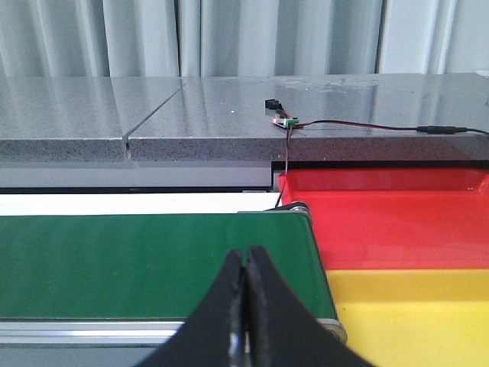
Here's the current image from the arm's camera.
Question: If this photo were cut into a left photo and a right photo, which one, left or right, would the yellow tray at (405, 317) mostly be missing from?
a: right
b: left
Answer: b

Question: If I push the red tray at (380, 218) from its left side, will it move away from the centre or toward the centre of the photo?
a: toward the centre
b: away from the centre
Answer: b

